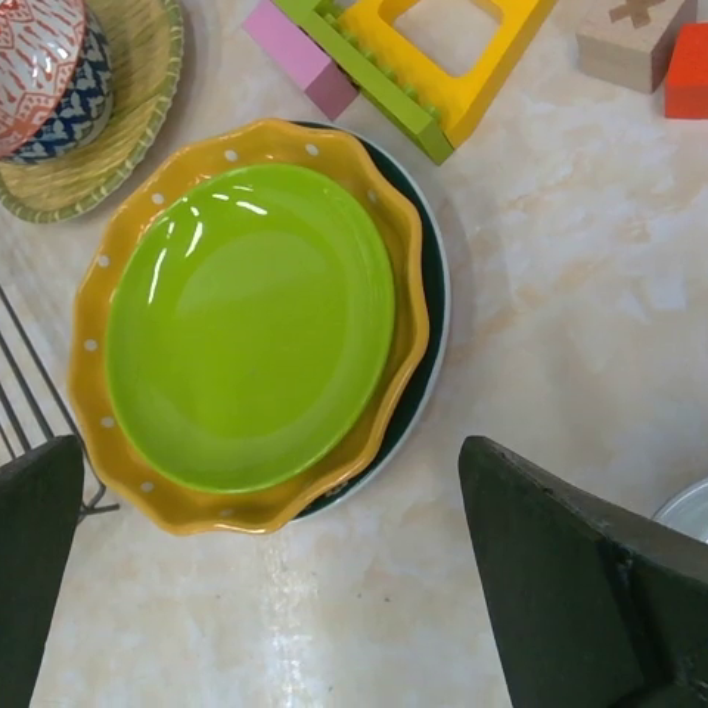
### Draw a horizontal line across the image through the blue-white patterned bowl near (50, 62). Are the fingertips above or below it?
Below.

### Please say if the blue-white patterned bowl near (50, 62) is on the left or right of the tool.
Left.

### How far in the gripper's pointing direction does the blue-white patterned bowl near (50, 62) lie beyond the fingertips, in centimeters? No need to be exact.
Approx. 33 centimeters.

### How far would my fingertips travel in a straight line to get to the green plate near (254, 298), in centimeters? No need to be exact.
Approx. 15 centimeters.

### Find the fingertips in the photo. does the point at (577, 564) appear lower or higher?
Lower.

